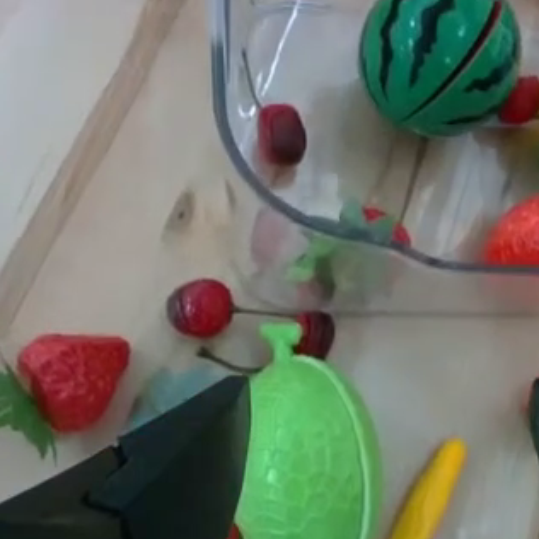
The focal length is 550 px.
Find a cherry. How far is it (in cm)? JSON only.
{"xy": [282, 135], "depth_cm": 21.4}
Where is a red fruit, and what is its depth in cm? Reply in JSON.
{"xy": [74, 365], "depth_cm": 16.8}
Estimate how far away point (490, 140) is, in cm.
26.1
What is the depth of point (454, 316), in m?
0.23
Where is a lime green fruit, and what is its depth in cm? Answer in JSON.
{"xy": [312, 475], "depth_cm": 16.2}
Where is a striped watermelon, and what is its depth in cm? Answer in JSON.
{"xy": [437, 34], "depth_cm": 19.3}
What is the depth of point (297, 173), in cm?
23.2
